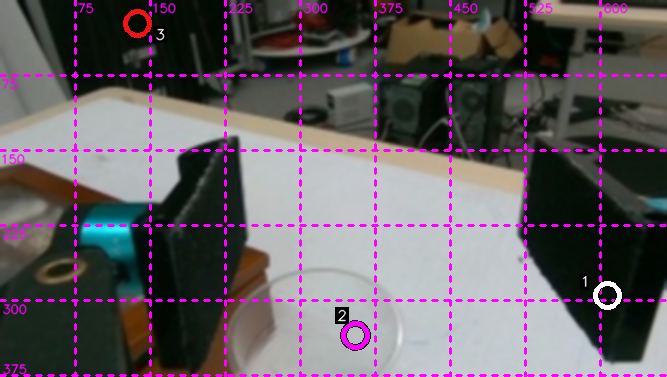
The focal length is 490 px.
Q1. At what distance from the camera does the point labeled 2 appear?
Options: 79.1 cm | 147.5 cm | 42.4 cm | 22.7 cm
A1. 22.7 cm

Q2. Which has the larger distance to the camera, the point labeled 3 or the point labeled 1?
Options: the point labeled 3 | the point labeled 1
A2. the point labeled 3

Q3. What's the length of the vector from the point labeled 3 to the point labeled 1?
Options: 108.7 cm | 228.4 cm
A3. 228.4 cm

